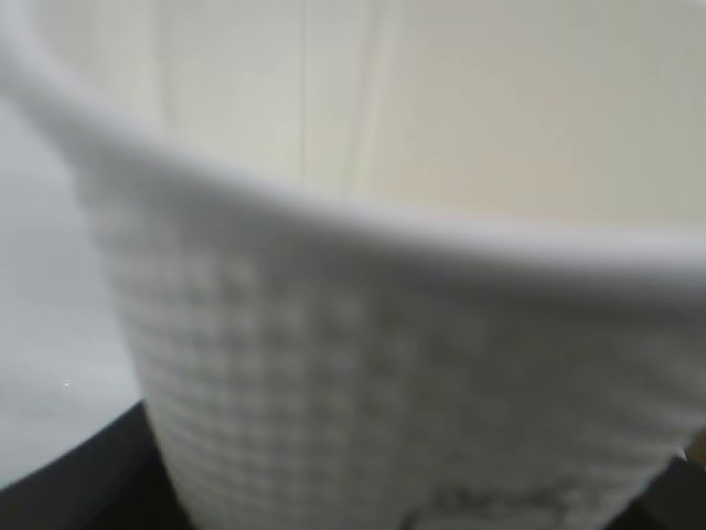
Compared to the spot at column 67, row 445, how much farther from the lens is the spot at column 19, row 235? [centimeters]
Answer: The additional distance from the camera to the spot at column 19, row 235, beyond the spot at column 67, row 445, is 9 centimetres.
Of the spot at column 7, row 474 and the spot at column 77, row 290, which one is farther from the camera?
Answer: For the spot at column 77, row 290 versus the spot at column 7, row 474, the deeper object is the spot at column 77, row 290.
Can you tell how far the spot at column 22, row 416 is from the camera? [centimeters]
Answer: From where the picture was taken, the spot at column 22, row 416 is about 20 centimetres away.
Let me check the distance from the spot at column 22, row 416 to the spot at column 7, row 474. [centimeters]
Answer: The vector from the spot at column 22, row 416 to the spot at column 7, row 474 has a length of 2 centimetres.
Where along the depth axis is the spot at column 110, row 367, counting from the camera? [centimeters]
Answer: The distance from the camera to the spot at column 110, row 367 is 23 centimetres.
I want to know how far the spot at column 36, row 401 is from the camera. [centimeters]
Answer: The estimated depth of the spot at column 36, row 401 from the camera is 21 centimetres.
